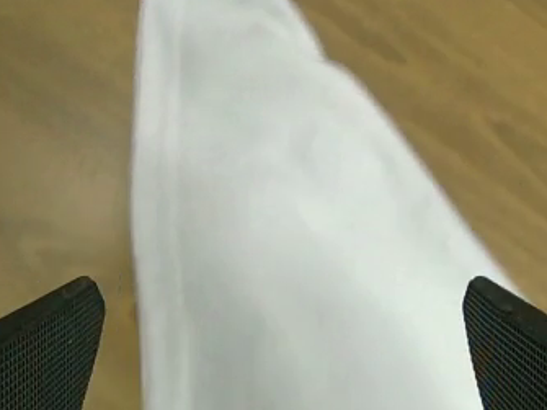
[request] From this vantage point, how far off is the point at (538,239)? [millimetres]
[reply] 309 mm
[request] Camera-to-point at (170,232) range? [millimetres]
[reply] 280 mm
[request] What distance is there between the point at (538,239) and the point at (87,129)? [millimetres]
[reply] 218 mm
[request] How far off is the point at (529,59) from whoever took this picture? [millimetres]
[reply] 314 mm
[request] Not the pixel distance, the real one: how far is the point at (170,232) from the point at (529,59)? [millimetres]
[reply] 195 mm
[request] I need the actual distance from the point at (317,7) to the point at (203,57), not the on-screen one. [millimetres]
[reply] 59 mm
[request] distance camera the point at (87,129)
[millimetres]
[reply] 276 mm
